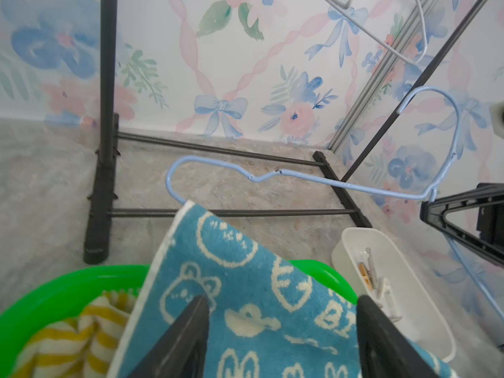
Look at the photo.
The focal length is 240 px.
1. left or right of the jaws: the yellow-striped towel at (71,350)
Confirmed: left.
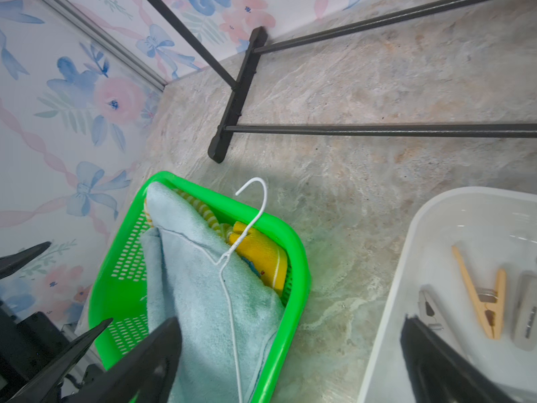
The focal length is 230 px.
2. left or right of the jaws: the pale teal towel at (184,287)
Confirmed: left.
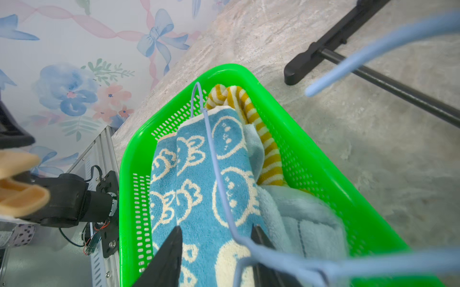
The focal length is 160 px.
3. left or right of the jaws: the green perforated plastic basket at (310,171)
Confirmed: right.
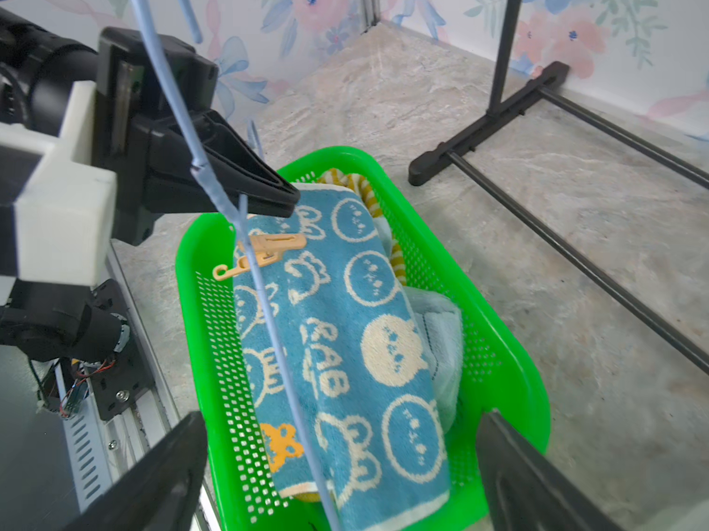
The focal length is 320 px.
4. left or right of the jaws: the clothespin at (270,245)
Confirmed: left.
